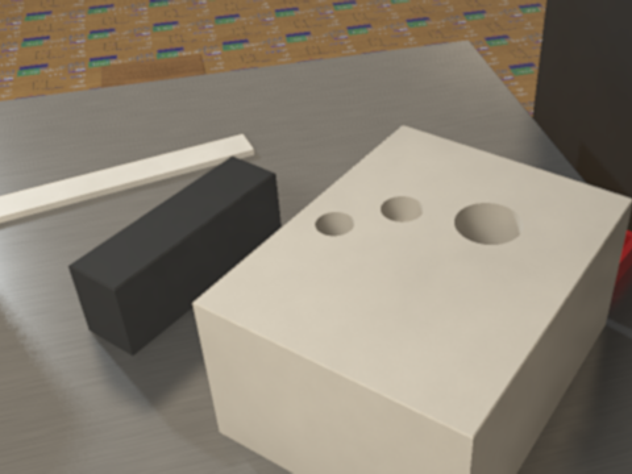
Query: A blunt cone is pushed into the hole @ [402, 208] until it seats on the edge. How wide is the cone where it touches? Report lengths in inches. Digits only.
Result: 0.7
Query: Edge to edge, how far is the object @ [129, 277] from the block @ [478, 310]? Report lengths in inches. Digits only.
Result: 2.3
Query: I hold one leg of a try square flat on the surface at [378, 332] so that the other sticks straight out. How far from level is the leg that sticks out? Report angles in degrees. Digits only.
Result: 90
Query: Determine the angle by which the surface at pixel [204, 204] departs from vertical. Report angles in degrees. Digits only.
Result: 90
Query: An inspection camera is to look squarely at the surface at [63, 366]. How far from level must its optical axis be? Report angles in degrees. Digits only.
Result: 90
